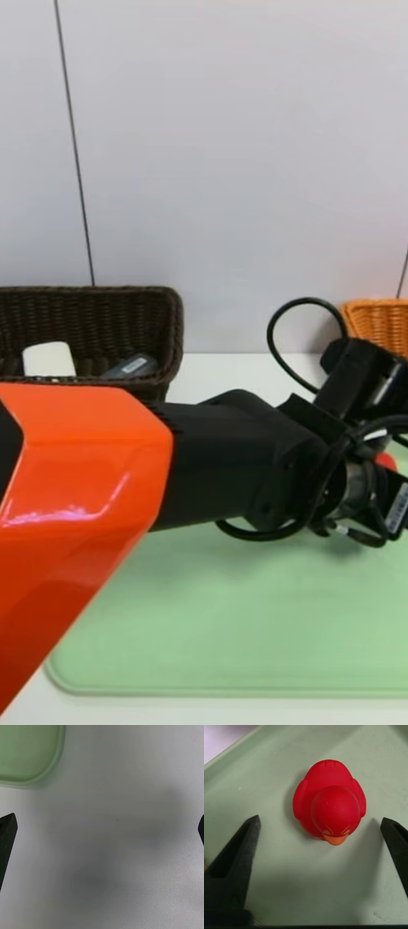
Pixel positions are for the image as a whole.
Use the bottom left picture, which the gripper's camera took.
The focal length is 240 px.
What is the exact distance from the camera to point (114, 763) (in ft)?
0.60

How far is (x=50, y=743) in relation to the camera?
190 millimetres

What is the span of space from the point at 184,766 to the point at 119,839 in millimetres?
72

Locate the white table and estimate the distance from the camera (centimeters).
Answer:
(129, 920), 19.6 centimeters

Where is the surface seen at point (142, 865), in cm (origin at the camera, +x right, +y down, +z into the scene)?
(3.1, 3.1, 18.9)

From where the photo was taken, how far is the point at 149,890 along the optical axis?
0.19 metres

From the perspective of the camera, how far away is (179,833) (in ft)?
0.59

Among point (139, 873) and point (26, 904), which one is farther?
point (26, 904)

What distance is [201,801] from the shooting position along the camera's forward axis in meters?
0.18

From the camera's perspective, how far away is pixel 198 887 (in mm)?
183

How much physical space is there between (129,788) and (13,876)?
0.13m

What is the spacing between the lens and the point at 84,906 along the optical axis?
0.20m

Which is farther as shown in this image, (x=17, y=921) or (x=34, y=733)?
(x=17, y=921)

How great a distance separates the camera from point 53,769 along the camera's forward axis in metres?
0.19

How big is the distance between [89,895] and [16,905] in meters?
0.07

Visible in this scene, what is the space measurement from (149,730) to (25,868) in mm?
151

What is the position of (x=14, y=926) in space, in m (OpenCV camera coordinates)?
(-0.082, 0.094, 0.217)
